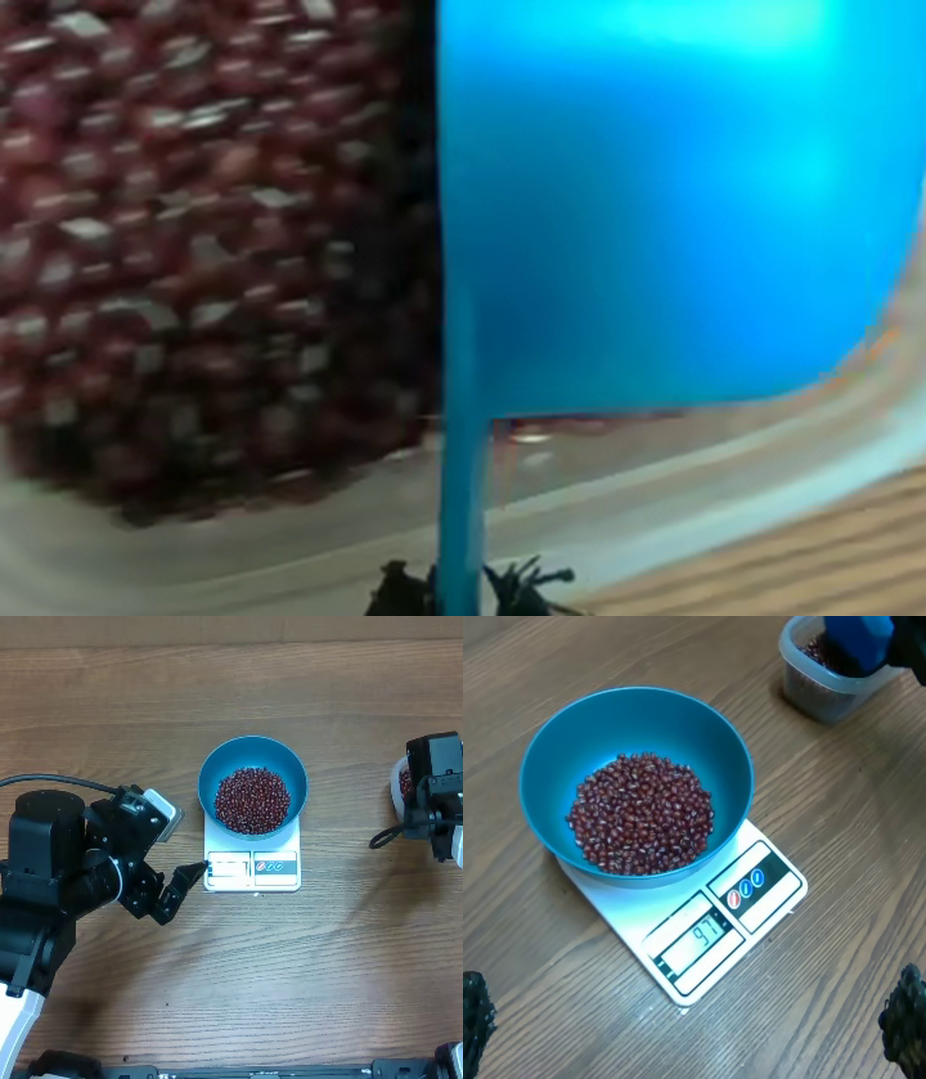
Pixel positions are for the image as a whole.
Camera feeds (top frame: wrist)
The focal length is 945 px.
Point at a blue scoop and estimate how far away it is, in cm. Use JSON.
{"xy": [680, 89], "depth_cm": 9.0}
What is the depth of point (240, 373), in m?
0.13
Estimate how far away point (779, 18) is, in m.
0.09
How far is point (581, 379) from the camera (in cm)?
10.0
